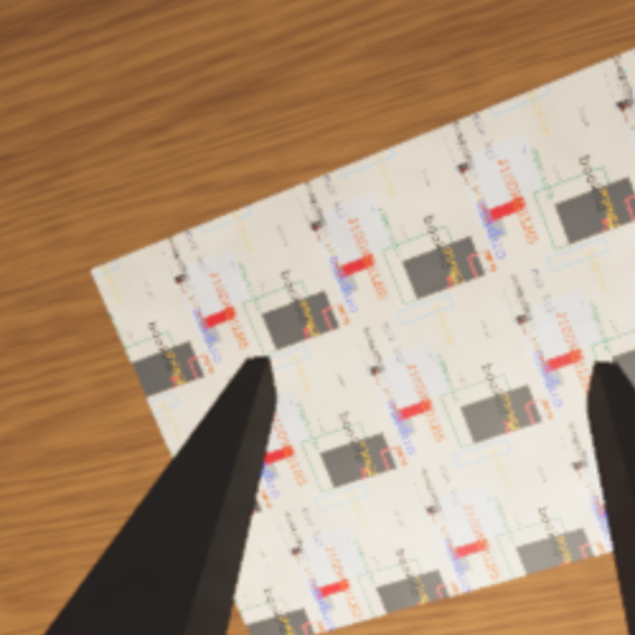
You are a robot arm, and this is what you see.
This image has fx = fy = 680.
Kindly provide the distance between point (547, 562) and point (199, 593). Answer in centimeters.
about 28.3 centimeters

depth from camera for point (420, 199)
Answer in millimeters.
about 298 millimeters

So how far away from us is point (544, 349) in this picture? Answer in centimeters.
about 29.8 centimeters

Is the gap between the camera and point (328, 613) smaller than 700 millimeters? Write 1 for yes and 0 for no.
1

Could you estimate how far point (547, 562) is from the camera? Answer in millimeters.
about 322 millimeters

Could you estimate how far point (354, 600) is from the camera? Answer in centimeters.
about 35.8 centimeters

